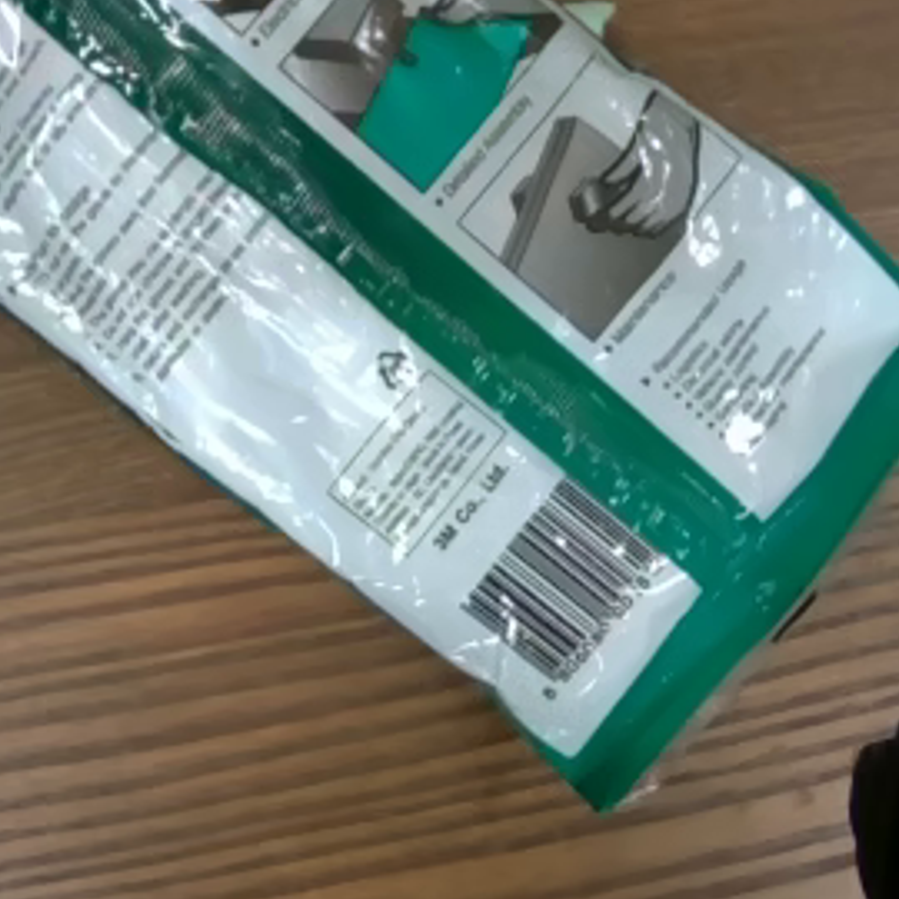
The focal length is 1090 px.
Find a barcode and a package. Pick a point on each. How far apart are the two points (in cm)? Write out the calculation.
Barcode: at (561, 587), depth ~ 23.2 cm
Package: at (534, 347), depth ~ 22.5 cm
Offset across the image ~ 5.1 cm
Depth offset = 23.2 - 22.5 = 0.7 cm
Distance = sqrt(offset across the image**2 + depth offset**2) = sqrt(5.1**2 + 0.7**2) = 5.1 cm
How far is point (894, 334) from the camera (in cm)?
24.1
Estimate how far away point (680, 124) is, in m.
0.224
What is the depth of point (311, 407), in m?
0.224
